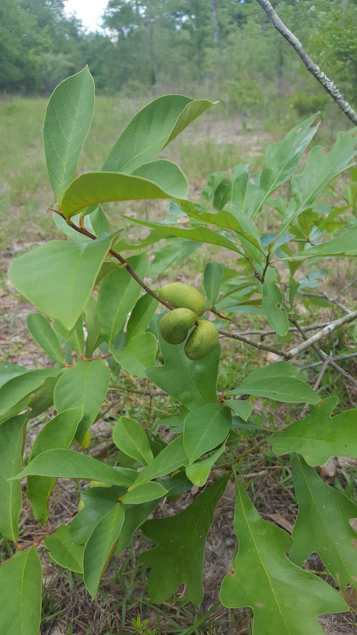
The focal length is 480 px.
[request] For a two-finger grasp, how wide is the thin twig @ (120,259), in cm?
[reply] 0.3 cm
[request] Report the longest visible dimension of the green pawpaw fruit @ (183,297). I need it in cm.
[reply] 2.9 cm
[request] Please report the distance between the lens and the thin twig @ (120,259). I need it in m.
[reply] 0.297 m
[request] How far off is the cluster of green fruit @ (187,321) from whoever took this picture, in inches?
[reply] 10.9 in
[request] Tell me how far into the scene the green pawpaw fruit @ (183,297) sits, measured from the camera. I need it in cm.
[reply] 29.0 cm
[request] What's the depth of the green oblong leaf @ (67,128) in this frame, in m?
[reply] 0.284 m
